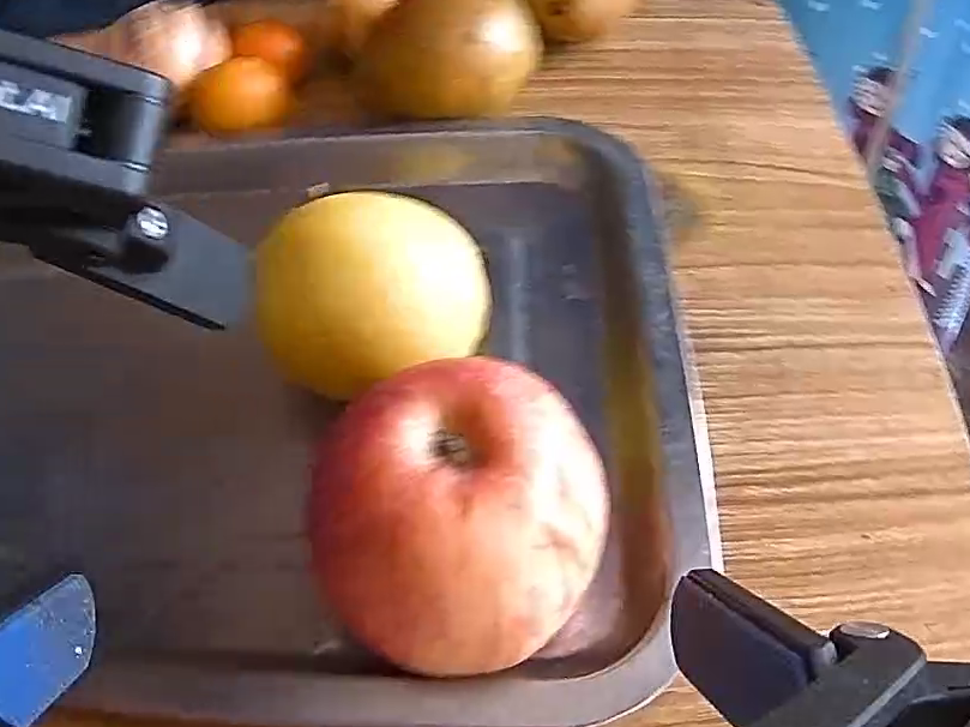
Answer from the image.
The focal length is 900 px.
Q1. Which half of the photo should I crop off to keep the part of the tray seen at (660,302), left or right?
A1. left

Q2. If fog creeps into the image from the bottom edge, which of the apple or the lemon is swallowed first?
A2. the apple

